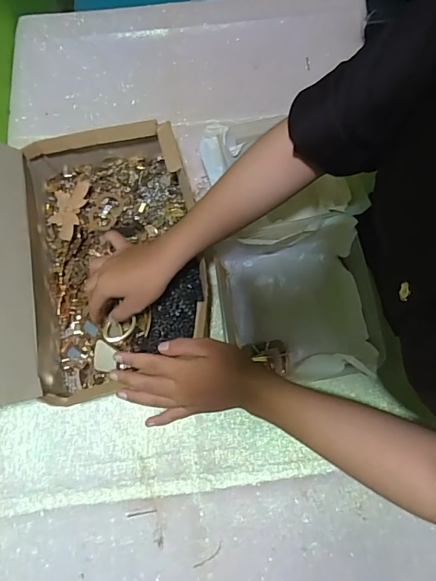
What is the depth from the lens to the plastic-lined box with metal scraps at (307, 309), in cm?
56.2
